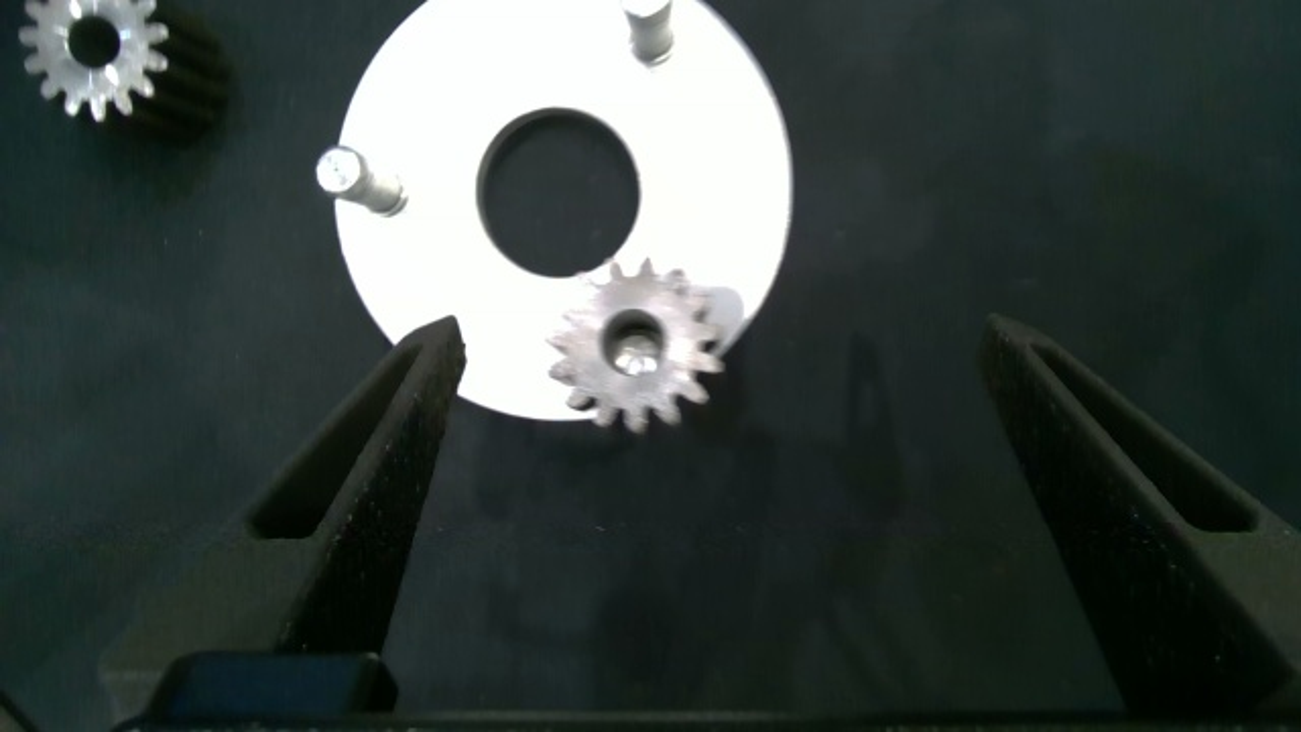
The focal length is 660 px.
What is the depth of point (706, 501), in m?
0.211
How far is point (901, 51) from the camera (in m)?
0.198
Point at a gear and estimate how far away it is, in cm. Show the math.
Pixel: (635, 342)
Edges: (595, 420), (686, 283)
Size in pixels = sqrt((686 - 595)^2 + (420 - 283)^2) = 164 px
Actual size ≈ 4.3 cm
Distance from the camera = focal length * actual size / size in pixels = 660 * 4.3 / 164 = 17.3 cm
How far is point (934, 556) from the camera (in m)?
0.209
